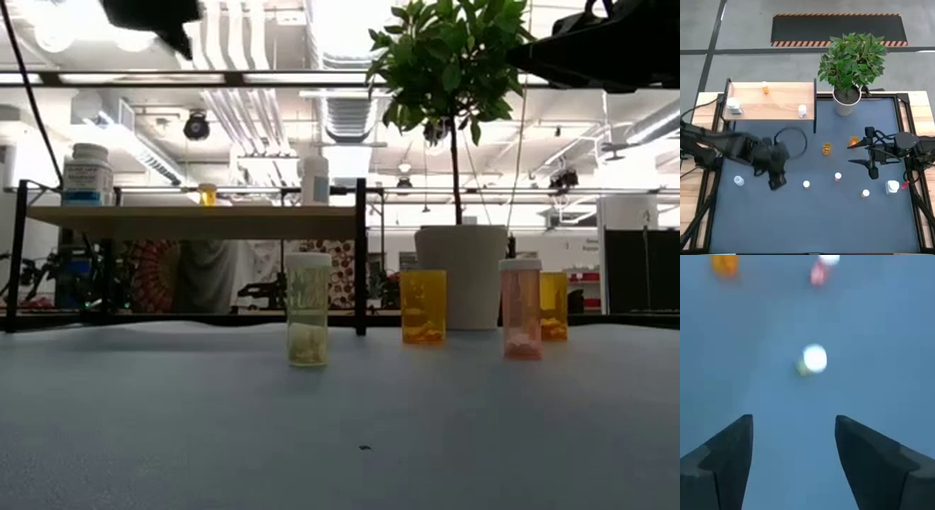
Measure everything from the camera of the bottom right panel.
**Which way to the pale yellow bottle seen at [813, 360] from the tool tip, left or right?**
right

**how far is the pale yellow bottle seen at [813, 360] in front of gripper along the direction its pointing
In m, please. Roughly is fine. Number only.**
0.16

